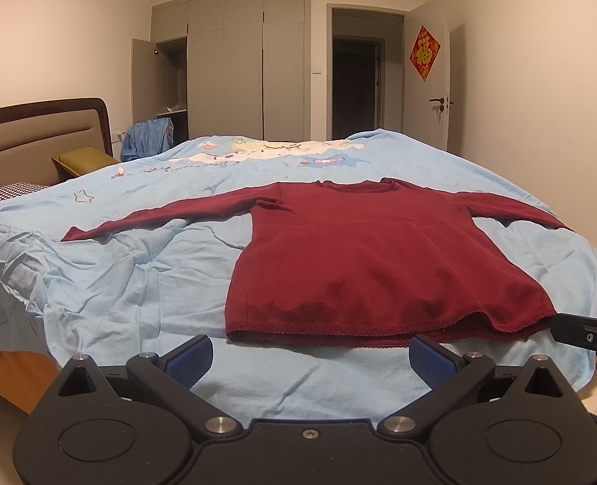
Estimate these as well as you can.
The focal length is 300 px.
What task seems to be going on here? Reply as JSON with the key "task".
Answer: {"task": "handling a garment laid flat on a bed, probably to fold it"}
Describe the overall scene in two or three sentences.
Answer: A bedroom is seen from behind a black two-jawed gripper, with a dark red long-sleeved top spread out on a light blue bed cover. A headboard and a yellowish pillow are on the left, and tall pale cupboards stand at the back. A door with a red diamond-shaped decoration stands open on the right.
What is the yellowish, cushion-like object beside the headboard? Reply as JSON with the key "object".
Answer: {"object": "pillow"}
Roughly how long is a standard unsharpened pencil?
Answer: A standard unsharpened pencil is about 19 centimetres long.
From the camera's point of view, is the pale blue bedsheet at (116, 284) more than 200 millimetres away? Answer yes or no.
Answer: Yes
